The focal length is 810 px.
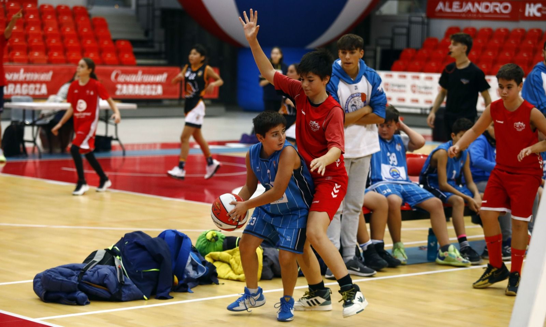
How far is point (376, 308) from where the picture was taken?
18.5 feet

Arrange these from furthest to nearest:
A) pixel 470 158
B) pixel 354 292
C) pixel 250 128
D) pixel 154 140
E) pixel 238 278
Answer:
pixel 250 128, pixel 154 140, pixel 470 158, pixel 238 278, pixel 354 292

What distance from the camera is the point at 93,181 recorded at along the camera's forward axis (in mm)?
11547

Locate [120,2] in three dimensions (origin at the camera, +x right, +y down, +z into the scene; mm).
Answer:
(-4924, -5216, 26031)

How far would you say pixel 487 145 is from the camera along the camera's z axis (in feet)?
26.9

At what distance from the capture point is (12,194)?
10.2 metres

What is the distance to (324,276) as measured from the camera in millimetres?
6664

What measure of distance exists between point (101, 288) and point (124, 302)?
7.3 inches

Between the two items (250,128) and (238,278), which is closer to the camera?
(238,278)

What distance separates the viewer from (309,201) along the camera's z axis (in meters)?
5.33

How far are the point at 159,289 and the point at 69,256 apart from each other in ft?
4.75

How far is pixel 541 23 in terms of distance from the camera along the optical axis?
2361cm

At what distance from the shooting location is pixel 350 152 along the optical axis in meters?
6.47

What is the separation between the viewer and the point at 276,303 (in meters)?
5.66

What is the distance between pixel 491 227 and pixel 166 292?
8.52ft

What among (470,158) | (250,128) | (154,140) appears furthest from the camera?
(250,128)

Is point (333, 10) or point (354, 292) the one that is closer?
point (354, 292)

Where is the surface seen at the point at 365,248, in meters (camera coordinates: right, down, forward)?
(0.80, 0.74, 6.96)

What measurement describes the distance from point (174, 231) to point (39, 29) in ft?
56.0

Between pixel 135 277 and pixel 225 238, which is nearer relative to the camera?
pixel 135 277

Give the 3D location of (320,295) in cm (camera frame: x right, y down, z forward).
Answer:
(33, 90, 551)

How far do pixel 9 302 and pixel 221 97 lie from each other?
2205cm

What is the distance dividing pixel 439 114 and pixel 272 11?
7407 mm
